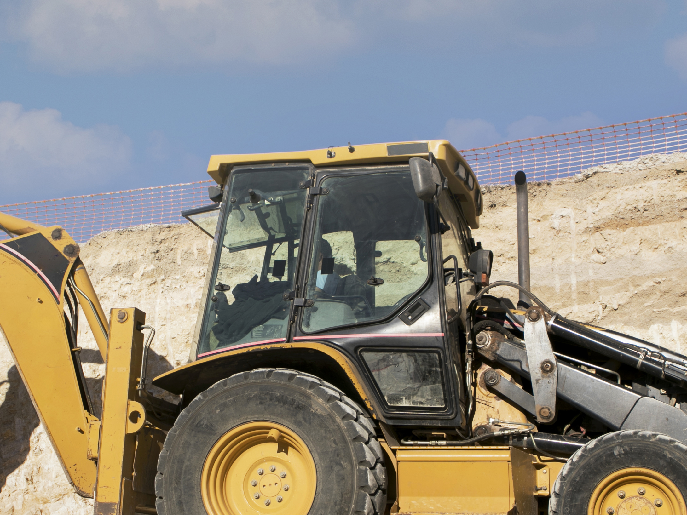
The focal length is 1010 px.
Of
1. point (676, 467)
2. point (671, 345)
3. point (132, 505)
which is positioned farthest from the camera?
point (671, 345)

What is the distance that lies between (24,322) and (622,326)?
503 centimetres

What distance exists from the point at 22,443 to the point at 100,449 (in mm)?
3242

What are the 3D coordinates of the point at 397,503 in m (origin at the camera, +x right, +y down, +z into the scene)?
(0.30, 1.36, 5.52)

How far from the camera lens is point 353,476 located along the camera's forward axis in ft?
17.7

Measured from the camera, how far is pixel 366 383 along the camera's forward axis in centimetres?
573

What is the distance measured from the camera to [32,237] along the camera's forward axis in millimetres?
7146

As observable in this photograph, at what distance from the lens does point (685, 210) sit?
29.9ft

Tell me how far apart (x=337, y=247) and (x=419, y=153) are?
0.75m

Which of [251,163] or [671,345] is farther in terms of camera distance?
[671,345]

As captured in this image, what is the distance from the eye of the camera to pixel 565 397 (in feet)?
19.1

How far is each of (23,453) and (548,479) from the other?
5293 mm

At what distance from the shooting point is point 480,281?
647cm

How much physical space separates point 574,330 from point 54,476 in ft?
16.8

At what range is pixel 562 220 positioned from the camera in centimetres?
951

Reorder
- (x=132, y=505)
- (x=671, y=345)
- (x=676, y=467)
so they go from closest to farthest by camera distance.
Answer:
(x=676, y=467) → (x=132, y=505) → (x=671, y=345)

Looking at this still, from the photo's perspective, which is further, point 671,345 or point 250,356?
point 671,345

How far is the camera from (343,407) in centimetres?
549

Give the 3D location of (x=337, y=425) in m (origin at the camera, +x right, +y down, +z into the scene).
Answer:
(-0.04, 0.92, 5.48)

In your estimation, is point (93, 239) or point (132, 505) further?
point (93, 239)

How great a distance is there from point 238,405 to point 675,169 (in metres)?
5.35

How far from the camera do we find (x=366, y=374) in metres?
5.76

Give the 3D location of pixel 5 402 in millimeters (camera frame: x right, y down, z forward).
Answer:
(-3129, 1343, 9276)
